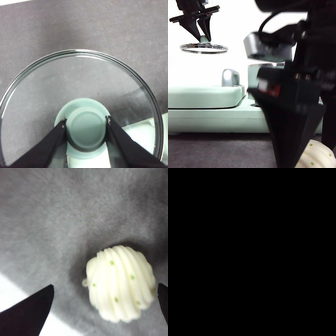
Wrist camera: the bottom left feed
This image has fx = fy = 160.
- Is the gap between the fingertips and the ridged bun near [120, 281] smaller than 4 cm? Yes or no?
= yes
